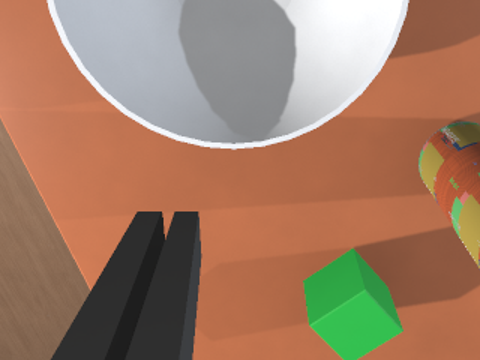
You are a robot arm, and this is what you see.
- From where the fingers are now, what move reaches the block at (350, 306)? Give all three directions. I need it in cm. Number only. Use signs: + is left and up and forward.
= (-7.4, -15.1, 13.7)
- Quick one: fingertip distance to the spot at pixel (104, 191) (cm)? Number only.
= 21.5
